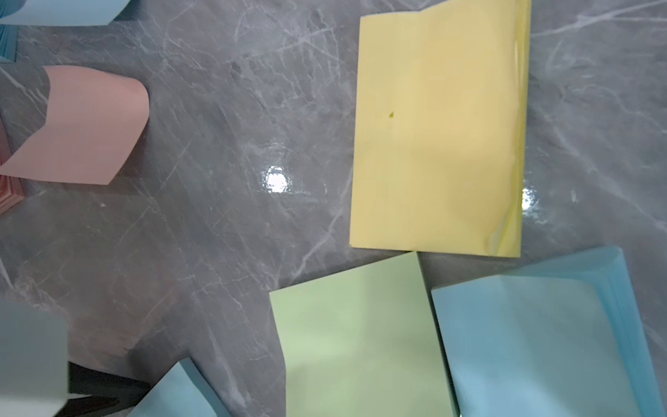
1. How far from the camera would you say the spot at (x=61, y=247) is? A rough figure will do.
0.25 meters.
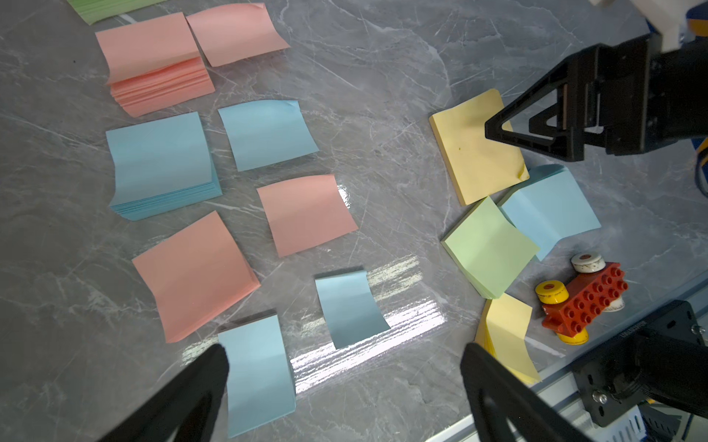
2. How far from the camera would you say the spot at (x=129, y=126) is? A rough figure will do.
0.22 meters.
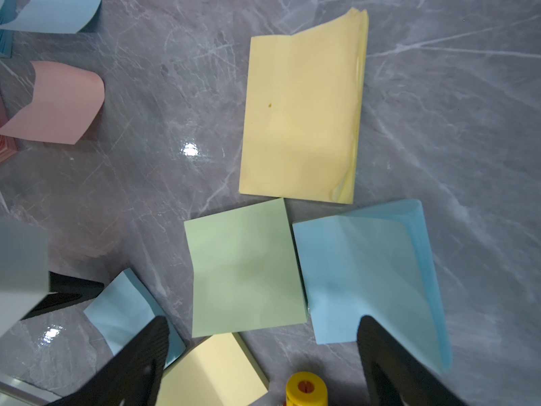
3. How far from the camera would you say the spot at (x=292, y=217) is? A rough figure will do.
0.17 meters.
